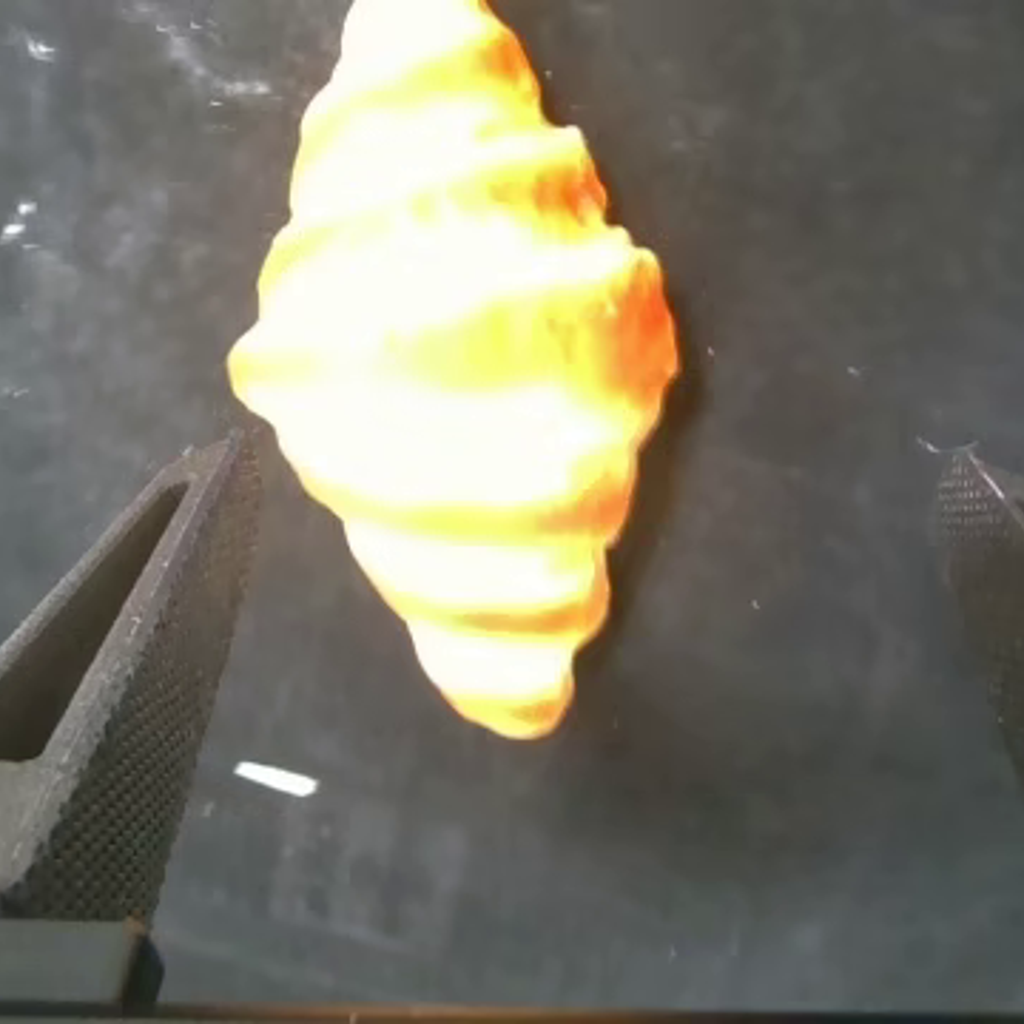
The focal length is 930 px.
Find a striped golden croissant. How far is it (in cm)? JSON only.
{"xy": [453, 365], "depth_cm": 15.5}
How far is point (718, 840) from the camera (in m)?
0.23
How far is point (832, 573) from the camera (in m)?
0.21
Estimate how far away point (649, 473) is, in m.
0.20
